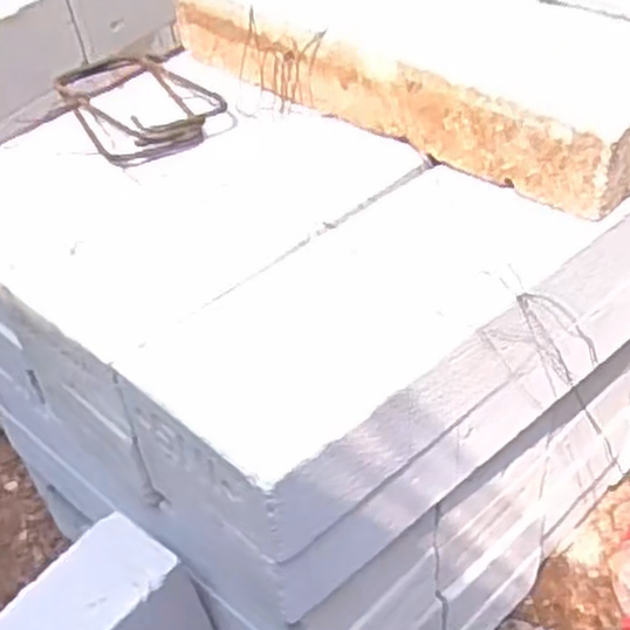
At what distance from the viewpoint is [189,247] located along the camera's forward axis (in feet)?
2.771

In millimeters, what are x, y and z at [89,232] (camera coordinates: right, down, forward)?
(-217, -78, 867)

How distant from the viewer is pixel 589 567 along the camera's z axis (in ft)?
4.100

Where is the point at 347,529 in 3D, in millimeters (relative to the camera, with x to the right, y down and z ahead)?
(27, 182, 727)

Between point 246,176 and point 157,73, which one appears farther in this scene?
point 157,73

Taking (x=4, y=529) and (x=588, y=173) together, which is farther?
(x=4, y=529)

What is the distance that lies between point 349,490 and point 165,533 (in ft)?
0.894

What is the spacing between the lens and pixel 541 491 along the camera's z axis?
105.0 cm

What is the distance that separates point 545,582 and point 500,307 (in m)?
0.644

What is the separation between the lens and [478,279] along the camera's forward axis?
76.4cm

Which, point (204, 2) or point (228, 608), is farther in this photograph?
point (204, 2)

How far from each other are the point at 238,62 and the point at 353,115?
164 millimetres

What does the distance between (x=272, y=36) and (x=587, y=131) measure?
37.8cm

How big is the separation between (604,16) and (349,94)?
10.47 inches

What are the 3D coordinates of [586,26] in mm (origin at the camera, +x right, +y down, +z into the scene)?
(270, -286, 893)

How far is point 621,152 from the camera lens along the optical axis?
0.769 m

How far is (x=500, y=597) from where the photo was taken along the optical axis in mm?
1102

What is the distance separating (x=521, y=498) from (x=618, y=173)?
412mm

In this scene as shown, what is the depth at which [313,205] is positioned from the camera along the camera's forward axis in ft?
2.823

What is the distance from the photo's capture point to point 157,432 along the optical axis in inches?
28.79

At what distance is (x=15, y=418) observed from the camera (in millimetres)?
1103

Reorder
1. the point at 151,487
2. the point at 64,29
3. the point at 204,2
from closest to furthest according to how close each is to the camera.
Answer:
the point at 151,487, the point at 204,2, the point at 64,29

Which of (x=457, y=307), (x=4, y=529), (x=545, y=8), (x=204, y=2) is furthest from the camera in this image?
(x=4, y=529)
